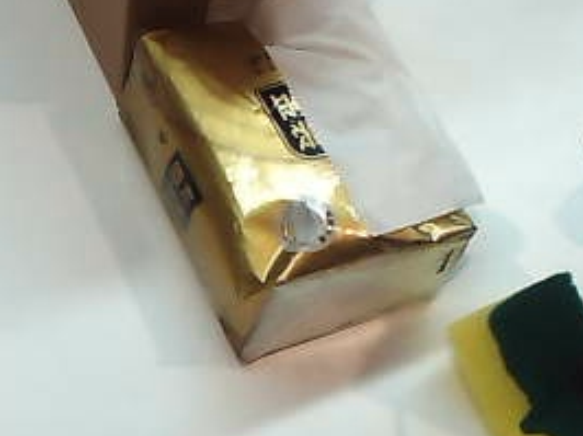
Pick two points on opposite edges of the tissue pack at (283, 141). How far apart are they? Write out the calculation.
Real size ≈ 13.9 cm
Edges: (227, 24), (368, 316)
Size in pixels = √((368 − 227)² + (316 − 24)²) = 324 px
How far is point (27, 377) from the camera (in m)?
0.375
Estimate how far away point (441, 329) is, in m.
0.443
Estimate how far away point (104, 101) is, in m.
0.463
